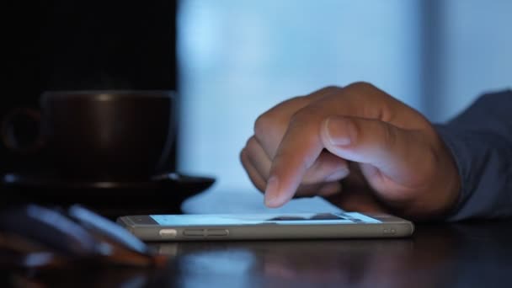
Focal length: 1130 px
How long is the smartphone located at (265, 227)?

About 0.141 metres.

